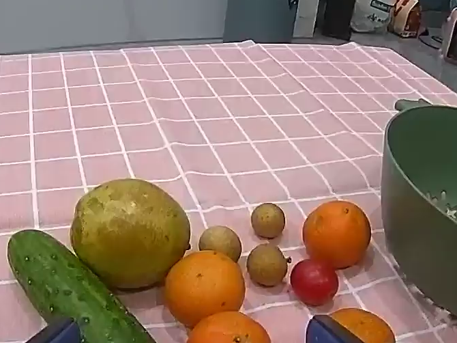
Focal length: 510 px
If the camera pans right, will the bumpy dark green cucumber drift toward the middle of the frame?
no
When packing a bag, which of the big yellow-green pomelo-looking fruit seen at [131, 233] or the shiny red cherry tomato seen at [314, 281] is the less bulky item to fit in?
the shiny red cherry tomato
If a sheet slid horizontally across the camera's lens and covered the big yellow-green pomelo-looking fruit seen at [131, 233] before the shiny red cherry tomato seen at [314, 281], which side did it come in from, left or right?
left
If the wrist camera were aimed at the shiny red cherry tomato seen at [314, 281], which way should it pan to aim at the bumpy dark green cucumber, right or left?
left
